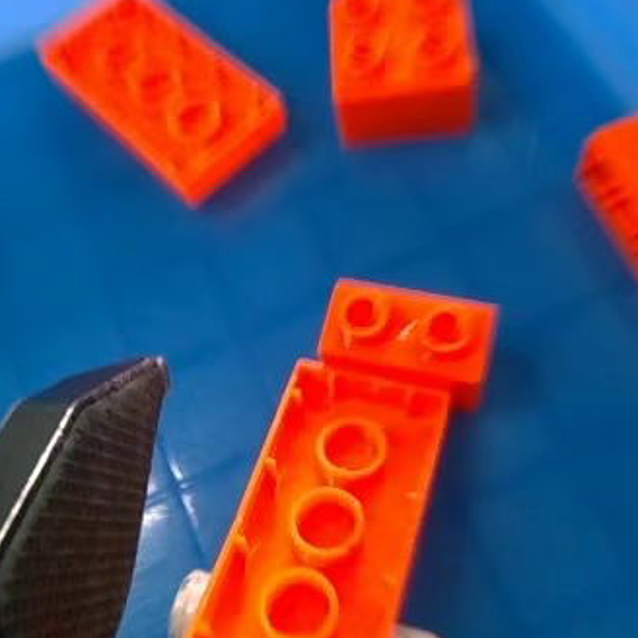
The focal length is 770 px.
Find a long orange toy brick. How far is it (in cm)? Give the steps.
Position in the image: (294, 625)
Edge pixels: (234, 524), (410, 569)
Apparent size = √((410 - 234)² + (569 - 524)²) = 182 px
True size ≈ 3.3 cm
Distance = focal length × true size / apparent size = 770 × 3.3 / 182 = 14.0 cm
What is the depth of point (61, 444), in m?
0.071
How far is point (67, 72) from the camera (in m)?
0.200
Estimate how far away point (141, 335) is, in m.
0.181
